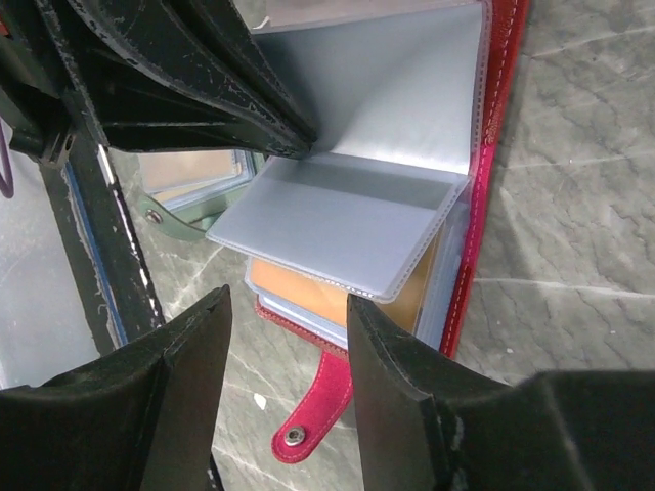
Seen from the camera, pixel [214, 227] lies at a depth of 18.2 cm.
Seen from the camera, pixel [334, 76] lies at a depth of 15.8 cm.
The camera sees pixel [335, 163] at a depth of 17.8 cm.
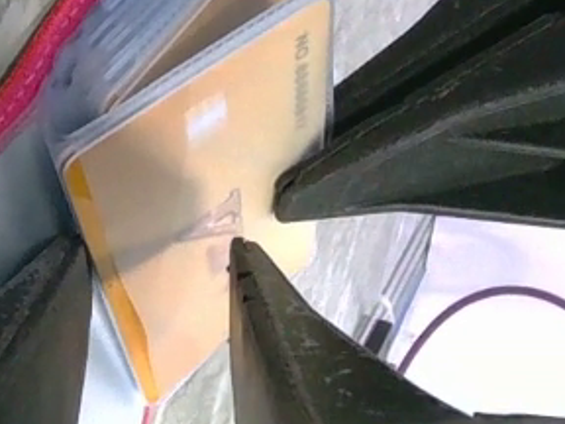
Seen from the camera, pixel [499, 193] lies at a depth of 19.3 cm.
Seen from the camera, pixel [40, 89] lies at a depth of 12.7 cm.
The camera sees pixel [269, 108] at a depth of 15.1 cm.
